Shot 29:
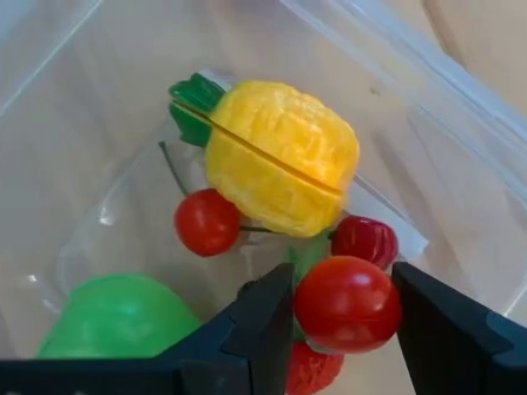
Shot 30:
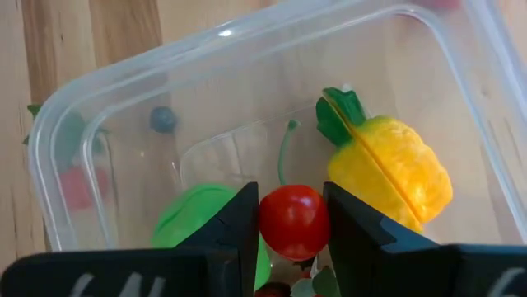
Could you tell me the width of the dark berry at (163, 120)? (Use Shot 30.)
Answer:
1.6 cm.
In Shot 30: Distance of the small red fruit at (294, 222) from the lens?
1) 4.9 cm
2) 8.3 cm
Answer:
2
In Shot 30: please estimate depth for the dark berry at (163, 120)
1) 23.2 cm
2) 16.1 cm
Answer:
2
